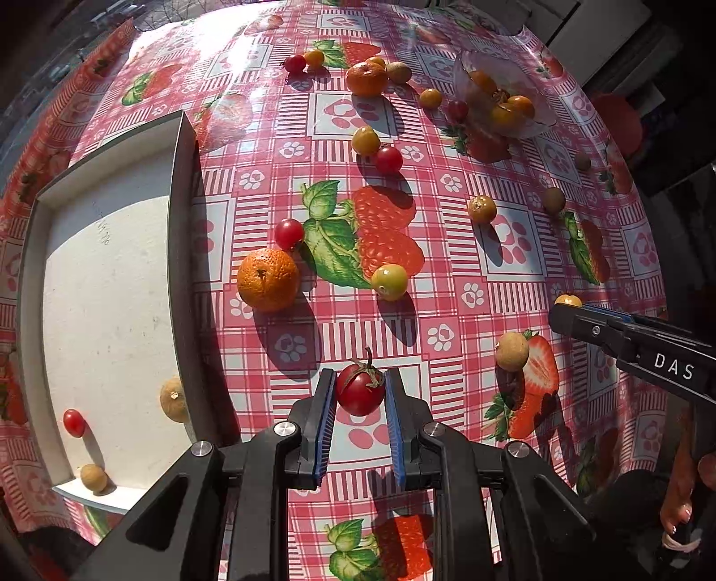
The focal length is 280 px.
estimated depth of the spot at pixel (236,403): 15 cm
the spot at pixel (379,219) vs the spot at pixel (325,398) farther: the spot at pixel (379,219)
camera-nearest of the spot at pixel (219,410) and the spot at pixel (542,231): the spot at pixel (219,410)
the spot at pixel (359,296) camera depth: 18 cm
